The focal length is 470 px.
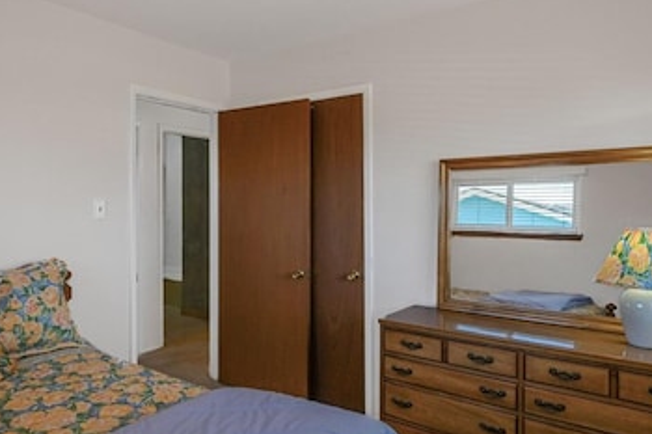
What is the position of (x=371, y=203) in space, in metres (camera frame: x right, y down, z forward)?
(0.25, -0.08, 2.96)

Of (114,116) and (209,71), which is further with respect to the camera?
(209,71)

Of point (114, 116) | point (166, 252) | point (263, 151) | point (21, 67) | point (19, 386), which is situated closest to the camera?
point (19, 386)

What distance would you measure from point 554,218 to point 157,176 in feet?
10.1

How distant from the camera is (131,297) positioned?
2.81 meters

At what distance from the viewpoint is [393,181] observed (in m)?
2.90

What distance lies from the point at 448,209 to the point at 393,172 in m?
0.40

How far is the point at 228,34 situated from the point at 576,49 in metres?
1.93

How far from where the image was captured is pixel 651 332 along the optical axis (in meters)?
2.11

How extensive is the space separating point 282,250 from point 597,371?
70.7 inches

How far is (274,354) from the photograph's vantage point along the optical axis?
3182mm

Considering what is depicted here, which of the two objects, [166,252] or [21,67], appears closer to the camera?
[21,67]

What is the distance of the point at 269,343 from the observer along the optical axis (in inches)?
126

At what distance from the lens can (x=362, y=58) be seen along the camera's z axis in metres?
3.00

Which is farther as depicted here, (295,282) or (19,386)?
(295,282)

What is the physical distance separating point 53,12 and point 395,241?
2322mm

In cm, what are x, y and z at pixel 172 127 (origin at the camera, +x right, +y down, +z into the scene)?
(-145, -84, 422)

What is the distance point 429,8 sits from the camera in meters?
2.73

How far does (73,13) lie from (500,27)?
2321mm

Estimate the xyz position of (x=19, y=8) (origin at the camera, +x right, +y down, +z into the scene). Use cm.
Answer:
(-158, -107, 220)

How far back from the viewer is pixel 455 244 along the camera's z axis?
2.70 m

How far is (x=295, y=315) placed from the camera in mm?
3103

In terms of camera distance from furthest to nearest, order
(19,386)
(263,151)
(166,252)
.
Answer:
1. (166,252)
2. (263,151)
3. (19,386)
